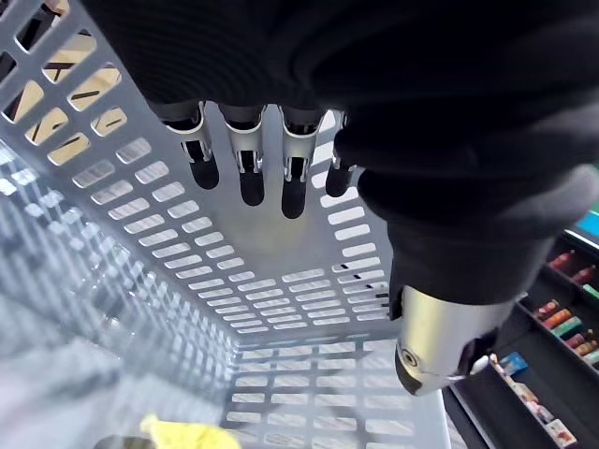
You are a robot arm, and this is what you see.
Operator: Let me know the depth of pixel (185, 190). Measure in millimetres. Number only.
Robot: 213
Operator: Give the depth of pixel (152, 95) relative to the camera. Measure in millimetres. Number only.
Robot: 92
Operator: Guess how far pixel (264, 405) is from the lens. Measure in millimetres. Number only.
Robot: 290
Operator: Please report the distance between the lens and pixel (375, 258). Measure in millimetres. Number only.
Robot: 237
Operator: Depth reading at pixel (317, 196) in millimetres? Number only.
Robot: 204
